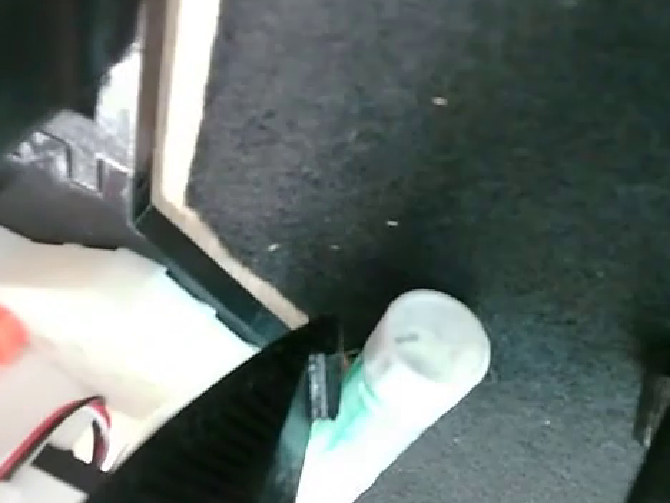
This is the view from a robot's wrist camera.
* **the spot at pixel [567, 188] depth estimate (mm):** 81
* **the spot at pixel [96, 389]/the spot at pixel [269, 248] farther from lens:** spot at pixel [96, 389]
* **camera range to the spot at pixel [586, 178] (mm):** 79
* **the spot at pixel [584, 182] camera depth (mm):** 79
* **range to the spot at pixel [357, 310] (mm):** 121
* **3D distance between the spot at pixel [269, 248] and the spot at pixel [96, 389] (mm):** 59
* **Euclidean the spot at pixel [357, 310]–the spot at pixel [586, 178] (mm):** 54
